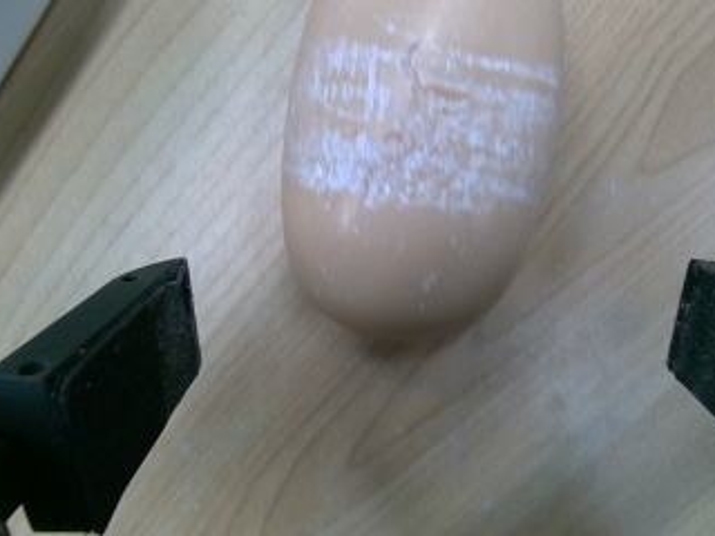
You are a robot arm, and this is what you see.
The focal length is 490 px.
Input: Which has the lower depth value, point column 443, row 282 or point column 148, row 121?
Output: Point column 443, row 282.
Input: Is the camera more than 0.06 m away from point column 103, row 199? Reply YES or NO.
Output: YES.
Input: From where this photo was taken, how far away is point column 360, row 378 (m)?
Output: Approximately 0.13 m.
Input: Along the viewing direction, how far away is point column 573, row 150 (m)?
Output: Approximately 0.12 m.
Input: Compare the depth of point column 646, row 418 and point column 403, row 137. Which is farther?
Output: Point column 646, row 418.
